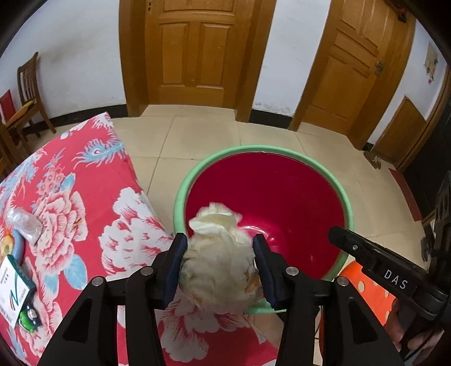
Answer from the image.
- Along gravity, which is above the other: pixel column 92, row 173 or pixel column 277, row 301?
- Pixel column 277, row 301.
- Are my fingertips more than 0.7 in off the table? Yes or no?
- Yes.
